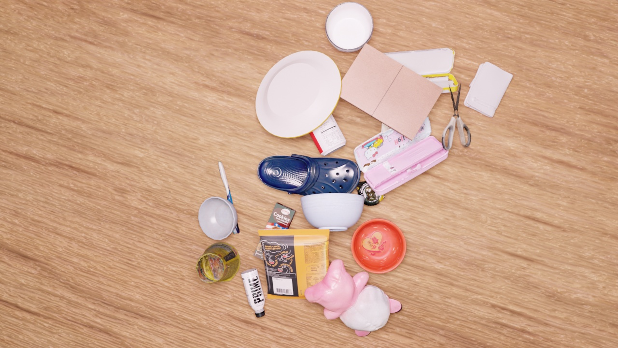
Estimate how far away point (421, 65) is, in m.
1.003
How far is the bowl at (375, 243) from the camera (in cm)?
106.7
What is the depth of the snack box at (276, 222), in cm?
109.5
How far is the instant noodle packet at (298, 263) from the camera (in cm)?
104.4
